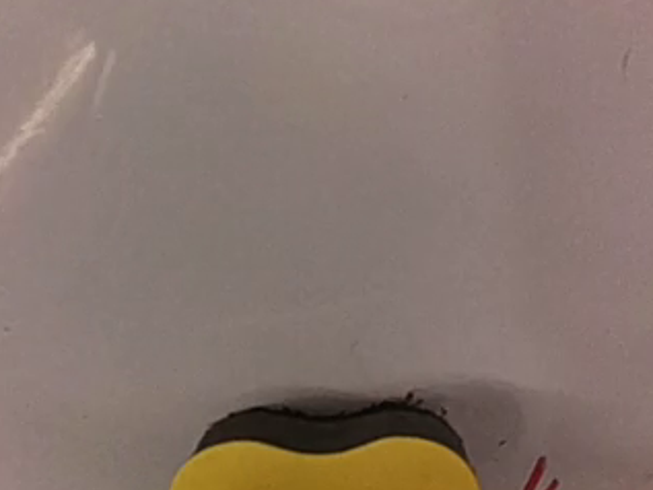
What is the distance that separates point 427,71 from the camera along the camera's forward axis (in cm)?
7.9

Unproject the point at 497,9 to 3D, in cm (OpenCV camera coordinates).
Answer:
(2.0, -2.7, 7.6)

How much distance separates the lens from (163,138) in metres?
0.079

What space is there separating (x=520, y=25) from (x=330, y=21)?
2.2cm

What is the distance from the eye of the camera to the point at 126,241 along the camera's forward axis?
83 millimetres

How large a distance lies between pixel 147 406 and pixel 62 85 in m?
0.045

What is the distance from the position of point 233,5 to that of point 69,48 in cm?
1.9

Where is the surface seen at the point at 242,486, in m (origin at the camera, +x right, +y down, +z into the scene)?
(-0.010, 0.029, 0.081)

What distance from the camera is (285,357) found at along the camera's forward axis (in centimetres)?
9.3

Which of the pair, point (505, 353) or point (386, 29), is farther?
point (505, 353)

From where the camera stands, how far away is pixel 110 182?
80 mm

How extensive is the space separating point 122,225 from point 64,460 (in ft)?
0.130

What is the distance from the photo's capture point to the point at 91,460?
3.81 inches

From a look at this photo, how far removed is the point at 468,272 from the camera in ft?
0.299

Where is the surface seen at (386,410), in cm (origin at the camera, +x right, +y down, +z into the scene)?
(0.8, 2.2, 9.3)

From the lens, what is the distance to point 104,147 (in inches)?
3.06

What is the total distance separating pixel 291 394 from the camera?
0.096m

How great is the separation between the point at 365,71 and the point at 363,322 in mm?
33

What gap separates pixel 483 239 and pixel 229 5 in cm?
4.3

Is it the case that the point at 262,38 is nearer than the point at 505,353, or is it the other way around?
the point at 262,38
